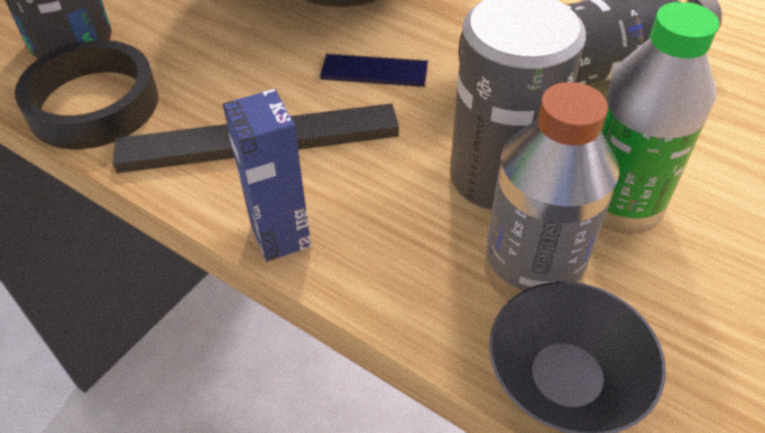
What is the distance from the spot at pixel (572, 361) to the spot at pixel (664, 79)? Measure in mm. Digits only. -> 155
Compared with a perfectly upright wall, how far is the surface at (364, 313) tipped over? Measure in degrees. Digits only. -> 90
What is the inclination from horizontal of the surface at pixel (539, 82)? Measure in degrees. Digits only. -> 90
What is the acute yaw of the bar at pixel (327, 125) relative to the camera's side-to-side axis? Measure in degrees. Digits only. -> 10
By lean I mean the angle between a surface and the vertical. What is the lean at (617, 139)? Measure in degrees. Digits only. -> 0
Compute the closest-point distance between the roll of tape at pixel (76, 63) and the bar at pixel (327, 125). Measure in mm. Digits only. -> 7
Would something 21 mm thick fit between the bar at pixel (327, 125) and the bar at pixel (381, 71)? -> Yes.
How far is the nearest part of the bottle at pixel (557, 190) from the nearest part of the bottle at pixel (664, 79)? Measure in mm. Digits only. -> 26
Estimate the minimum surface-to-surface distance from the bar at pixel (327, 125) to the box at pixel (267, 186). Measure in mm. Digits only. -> 56
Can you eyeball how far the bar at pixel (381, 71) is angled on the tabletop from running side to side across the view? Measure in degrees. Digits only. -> 7
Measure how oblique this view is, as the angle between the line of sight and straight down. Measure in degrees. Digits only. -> 40
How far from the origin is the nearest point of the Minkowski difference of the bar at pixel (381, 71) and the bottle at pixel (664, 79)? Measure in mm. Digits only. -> 140
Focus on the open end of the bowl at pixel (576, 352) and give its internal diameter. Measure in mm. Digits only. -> 85
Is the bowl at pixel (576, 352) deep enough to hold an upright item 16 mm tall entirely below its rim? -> Yes.
